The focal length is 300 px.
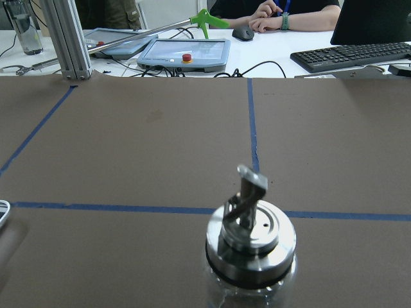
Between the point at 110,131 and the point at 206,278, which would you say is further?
the point at 110,131

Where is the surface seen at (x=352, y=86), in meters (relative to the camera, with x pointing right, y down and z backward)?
(0.322, -0.148, -0.655)

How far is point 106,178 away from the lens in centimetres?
44.6

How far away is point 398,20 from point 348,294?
0.705 meters

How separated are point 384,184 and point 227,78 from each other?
15.89 inches

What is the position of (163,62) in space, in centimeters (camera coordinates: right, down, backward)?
(-13.5, -29.1, -95.4)

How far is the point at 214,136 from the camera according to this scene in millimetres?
520

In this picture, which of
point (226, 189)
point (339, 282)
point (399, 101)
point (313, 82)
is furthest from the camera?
point (313, 82)

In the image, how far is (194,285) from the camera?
31.6cm

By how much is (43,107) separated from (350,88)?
64.9 centimetres

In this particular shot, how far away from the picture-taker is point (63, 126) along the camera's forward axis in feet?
1.816

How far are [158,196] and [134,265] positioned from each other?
4.18 inches

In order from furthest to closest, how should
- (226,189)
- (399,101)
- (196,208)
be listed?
(399,101)
(226,189)
(196,208)

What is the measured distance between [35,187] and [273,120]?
0.409 metres

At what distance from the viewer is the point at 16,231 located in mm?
373

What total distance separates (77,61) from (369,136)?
2.030 feet

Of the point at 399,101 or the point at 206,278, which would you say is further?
the point at 399,101

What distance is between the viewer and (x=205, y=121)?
1.832 feet

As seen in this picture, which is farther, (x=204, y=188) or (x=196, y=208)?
(x=204, y=188)

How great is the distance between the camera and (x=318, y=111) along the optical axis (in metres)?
0.579

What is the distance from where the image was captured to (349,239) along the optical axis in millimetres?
357

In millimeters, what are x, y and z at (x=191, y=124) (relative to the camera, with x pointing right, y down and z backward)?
(-27, -54, -554)

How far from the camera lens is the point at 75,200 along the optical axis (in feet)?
1.352
